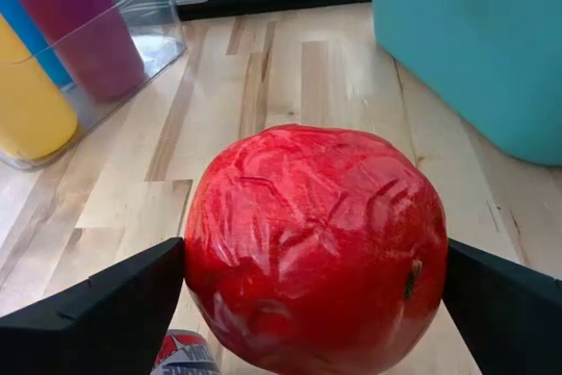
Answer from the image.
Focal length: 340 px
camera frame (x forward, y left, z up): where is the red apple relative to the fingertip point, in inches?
(-1.3, 0.1, 0.3)
